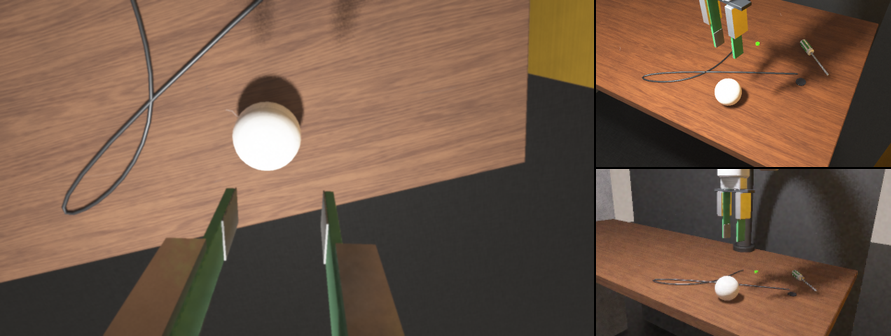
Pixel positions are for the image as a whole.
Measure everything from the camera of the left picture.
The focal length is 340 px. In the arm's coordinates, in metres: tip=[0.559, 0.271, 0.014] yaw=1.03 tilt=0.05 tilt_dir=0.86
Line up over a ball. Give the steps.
Ball: pixel (266, 135)
Spot straight below the gripper: (282, 142)
Offset right in the image ≈ -0.012 m
Offset up in the image ≈ 0.007 m
Image right, in the arm's axes = (cos(yaw), sin(yaw)) = (cos(1.03), sin(1.03)) = (0.515, 0.857)
Image up, in the arm's axes = (-sin(yaw), cos(yaw)) = (-0.857, 0.515)
Move = offset right × image right + offset up × image up = -0.012 × (0.515, 0.857) + 0.007 × (-0.857, 0.515) = (-0.012, -0.007) m
Target = tip + move = (0.559, 0.271) + (-0.012, -0.007) = (0.547, 0.264) m
Length of the move = √((-0.012)² + (-0.007)²) = 0.014 m
Lined up already (within 0.02 m)? 0.014 < 0.02, so yes
